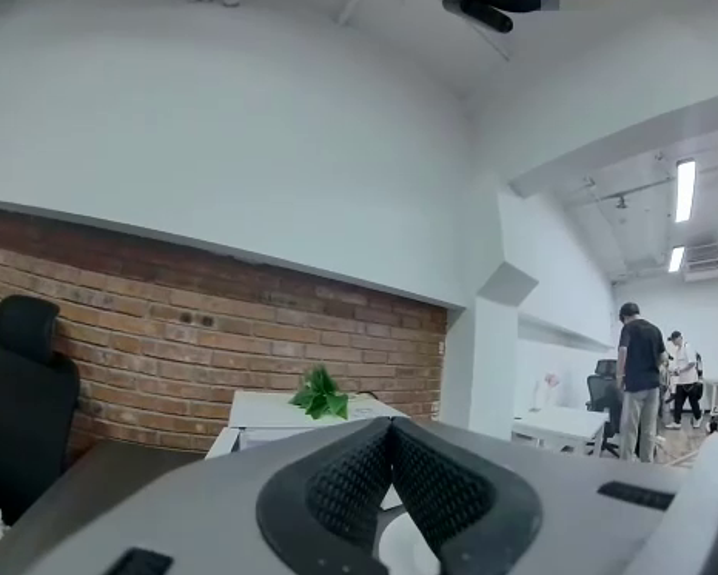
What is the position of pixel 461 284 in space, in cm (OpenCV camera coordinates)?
(50.8, -2.1, 108.6)

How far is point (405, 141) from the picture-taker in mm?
1101

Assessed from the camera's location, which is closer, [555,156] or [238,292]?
[238,292]

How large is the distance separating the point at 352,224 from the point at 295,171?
28.1 centimetres

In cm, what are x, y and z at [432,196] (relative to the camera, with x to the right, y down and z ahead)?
(35.9, -46.7, 110.4)

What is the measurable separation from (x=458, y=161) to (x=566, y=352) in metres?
2.505

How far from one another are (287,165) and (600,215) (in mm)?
3985

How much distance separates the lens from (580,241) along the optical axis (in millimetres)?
2515

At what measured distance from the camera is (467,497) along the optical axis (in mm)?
52

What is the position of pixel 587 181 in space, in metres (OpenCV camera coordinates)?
(2.575, -1.319, 1.829)

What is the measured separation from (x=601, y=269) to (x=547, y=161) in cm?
443.1

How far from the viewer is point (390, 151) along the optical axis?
103.2 cm

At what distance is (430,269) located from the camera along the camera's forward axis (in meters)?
1.003

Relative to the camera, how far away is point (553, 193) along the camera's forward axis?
7.330ft

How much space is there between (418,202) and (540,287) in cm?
128.7

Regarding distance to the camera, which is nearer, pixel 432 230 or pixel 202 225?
pixel 202 225

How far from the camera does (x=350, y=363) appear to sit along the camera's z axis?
901mm

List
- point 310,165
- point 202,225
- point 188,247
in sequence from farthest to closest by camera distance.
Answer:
point 310,165 → point 188,247 → point 202,225

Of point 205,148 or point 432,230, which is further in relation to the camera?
point 432,230

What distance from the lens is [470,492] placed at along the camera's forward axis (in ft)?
0.168

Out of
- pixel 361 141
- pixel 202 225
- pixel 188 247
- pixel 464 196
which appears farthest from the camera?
pixel 464 196

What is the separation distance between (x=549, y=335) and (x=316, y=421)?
2.423 meters

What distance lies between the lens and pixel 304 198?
0.798 meters
